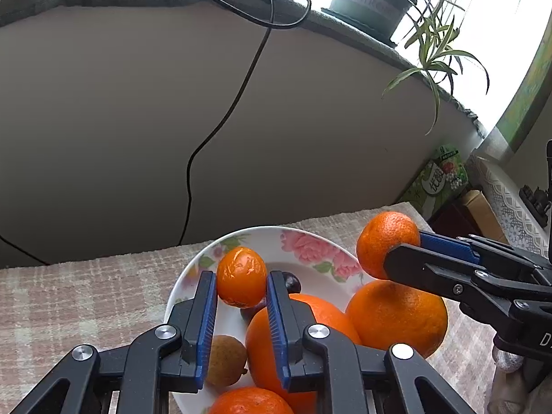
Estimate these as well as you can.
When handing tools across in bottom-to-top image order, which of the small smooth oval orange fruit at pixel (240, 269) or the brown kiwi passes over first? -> the brown kiwi
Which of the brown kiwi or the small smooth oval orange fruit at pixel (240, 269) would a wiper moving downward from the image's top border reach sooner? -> the small smooth oval orange fruit
